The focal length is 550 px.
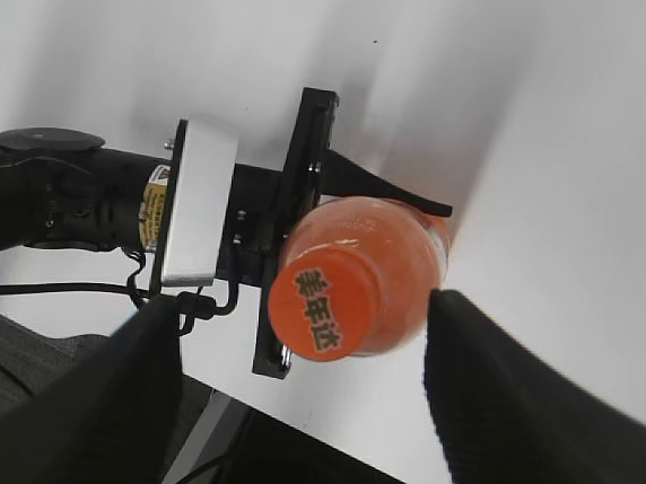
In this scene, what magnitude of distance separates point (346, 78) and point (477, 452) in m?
0.323

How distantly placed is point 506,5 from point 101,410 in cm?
35.3

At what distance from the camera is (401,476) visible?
0.399 meters

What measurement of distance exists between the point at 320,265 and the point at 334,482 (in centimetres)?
44.2

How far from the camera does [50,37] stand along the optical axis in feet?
1.455

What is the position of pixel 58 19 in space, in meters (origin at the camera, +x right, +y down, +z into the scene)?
(-0.214, -0.180, 0.440)

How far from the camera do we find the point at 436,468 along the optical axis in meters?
0.392

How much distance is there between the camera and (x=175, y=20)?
0.411m

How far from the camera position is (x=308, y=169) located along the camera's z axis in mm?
295

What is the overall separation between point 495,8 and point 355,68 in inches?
3.77

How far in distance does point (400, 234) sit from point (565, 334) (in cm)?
22.4

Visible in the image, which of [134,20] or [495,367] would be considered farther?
[134,20]

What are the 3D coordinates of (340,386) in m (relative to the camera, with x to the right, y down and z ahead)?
(0.012, 0.104, 0.405)

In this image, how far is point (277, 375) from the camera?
30.7 cm

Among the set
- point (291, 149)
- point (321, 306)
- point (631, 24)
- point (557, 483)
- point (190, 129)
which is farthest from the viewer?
point (631, 24)

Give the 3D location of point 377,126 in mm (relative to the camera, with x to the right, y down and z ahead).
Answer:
(38, -79, 379)

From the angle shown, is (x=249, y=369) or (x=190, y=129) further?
(x=249, y=369)

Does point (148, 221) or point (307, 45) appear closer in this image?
point (148, 221)

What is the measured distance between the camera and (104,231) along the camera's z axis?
0.307 metres

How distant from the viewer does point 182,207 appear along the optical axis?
0.738 ft

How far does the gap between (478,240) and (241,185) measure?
0.170 metres

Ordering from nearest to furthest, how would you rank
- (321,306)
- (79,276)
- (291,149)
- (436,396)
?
(436,396), (321,306), (291,149), (79,276)

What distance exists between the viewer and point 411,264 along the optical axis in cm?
17.9
